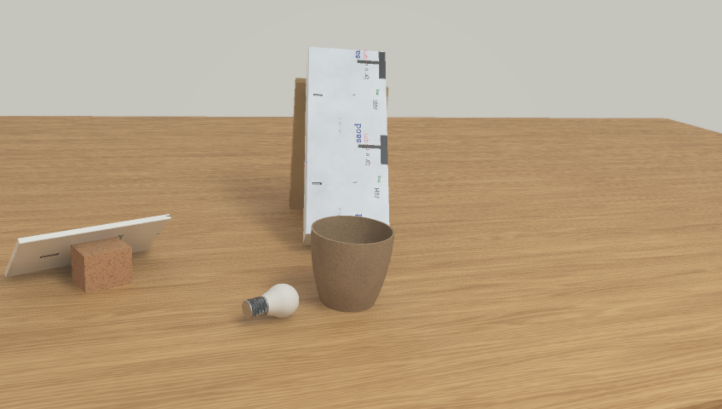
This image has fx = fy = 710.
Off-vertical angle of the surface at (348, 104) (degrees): 37 deg
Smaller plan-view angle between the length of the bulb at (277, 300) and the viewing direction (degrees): 50 deg
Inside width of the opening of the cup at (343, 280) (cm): 7.3 centimeters
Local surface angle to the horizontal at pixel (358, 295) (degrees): 76 deg
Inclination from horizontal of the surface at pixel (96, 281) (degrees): 90 deg
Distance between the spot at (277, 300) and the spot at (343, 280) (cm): 6.0 centimeters
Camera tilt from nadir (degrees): 72 deg
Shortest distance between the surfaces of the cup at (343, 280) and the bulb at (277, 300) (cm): 2.5 centimeters
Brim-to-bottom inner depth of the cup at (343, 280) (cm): 6.9 centimeters
